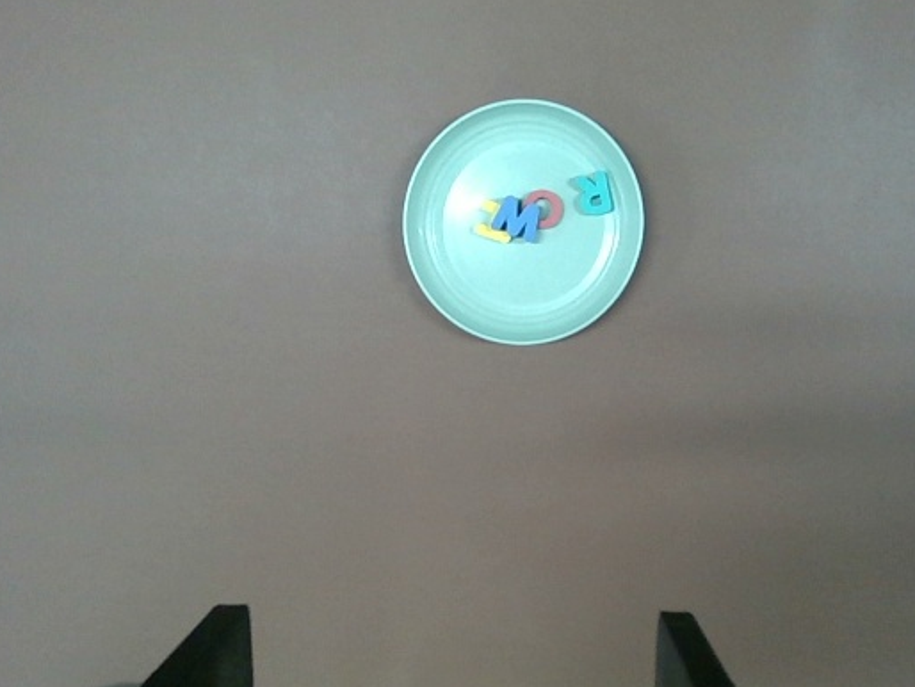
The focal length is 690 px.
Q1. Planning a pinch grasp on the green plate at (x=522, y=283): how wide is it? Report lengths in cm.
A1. 19.9 cm

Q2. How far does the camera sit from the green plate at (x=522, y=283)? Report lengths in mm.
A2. 600 mm

